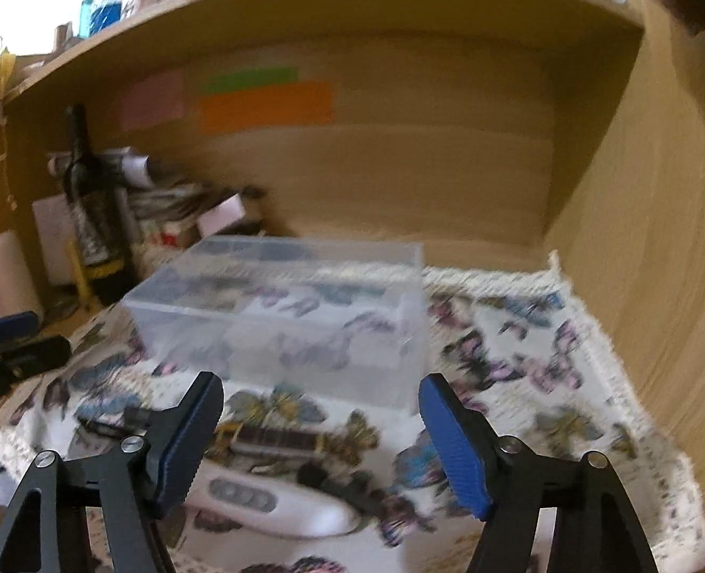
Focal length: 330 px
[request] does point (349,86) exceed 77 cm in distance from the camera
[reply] no
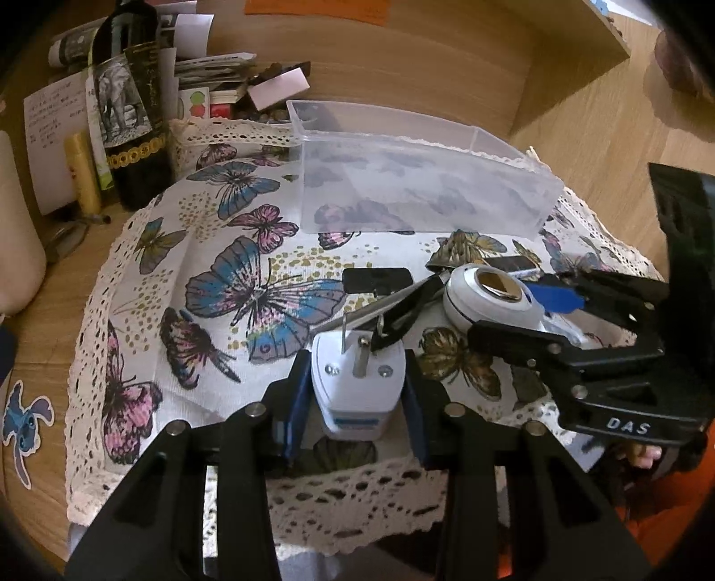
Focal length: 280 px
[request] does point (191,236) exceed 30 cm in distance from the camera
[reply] no
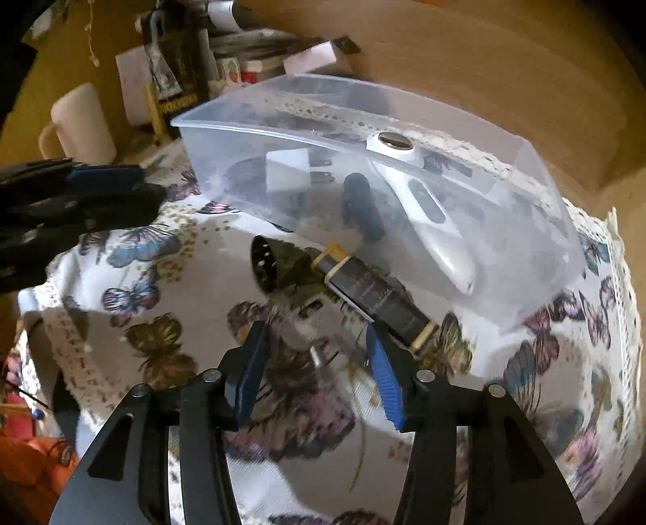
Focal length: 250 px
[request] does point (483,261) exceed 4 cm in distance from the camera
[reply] yes
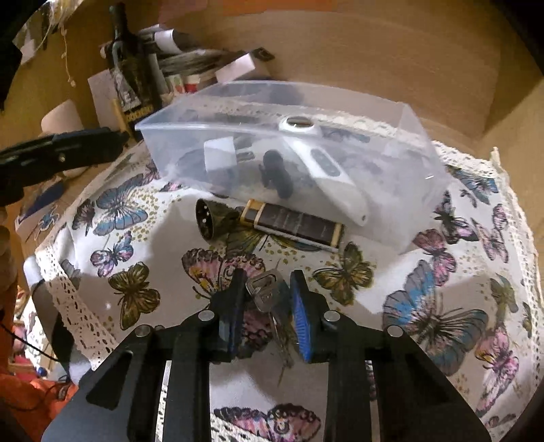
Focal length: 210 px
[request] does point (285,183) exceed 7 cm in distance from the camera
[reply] yes
